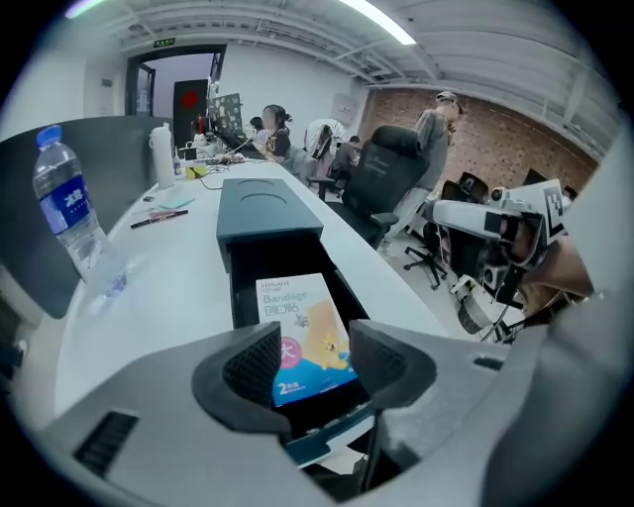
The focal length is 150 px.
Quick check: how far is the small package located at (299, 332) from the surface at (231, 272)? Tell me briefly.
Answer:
About 9.4 centimeters apart.
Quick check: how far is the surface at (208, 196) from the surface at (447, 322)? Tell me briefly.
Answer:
About 195.4 centimeters apart.
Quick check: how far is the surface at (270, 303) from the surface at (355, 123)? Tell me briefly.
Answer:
About 436.4 centimeters apart.
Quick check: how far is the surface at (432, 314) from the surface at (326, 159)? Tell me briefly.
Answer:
About 166.9 centimeters apart.
